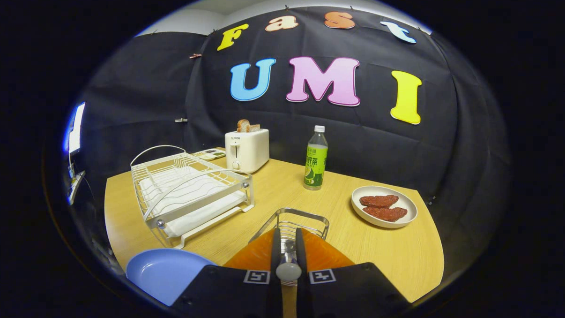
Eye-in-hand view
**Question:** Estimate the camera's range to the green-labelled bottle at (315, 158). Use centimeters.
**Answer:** 40.6 centimetres

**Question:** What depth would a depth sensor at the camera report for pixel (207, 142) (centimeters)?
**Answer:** 95.5 centimetres

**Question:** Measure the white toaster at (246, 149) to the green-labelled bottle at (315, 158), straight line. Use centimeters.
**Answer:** 22.8 centimetres

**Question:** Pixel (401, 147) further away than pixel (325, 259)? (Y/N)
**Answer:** Y

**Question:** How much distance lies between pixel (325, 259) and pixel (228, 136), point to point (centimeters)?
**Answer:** 49.5 centimetres

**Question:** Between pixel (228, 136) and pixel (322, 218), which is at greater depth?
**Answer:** Pixel (228, 136)

